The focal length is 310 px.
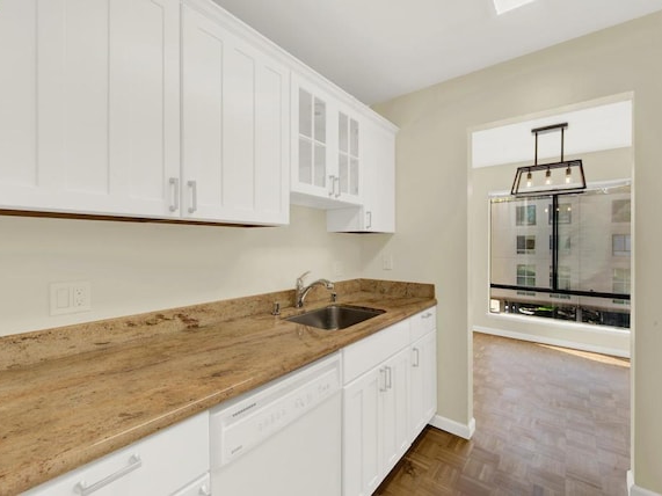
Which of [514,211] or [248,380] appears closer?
[248,380]

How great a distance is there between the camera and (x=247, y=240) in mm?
1810

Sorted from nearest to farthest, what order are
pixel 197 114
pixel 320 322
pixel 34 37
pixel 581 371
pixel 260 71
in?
pixel 34 37, pixel 197 114, pixel 260 71, pixel 320 322, pixel 581 371

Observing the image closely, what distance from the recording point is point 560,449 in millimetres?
2132

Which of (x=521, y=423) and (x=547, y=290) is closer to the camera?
(x=521, y=423)

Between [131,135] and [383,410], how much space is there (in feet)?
5.63

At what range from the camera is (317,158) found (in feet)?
5.99

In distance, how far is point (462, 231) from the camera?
2.28 m

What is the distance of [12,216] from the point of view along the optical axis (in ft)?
3.30

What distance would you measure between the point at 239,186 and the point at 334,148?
78 cm

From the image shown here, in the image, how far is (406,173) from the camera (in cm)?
255

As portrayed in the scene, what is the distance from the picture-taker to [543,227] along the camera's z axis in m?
4.48

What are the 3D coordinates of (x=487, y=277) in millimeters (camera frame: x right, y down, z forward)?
(2347, 445, 4846)

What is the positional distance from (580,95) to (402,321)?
5.45ft

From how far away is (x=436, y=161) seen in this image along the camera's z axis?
2.39 m

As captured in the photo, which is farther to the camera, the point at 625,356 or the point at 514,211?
the point at 514,211

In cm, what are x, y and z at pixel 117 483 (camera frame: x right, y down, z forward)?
(-47, 52, 67)

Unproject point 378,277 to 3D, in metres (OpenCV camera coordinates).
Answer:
(0.40, 0.25, 2.69)

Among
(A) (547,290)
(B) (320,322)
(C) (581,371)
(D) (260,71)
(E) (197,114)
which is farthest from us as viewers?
(A) (547,290)

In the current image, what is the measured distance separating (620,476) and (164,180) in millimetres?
2863

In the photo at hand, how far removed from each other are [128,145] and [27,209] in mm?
336

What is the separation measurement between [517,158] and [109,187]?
4691mm

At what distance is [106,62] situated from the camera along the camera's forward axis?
95 centimetres
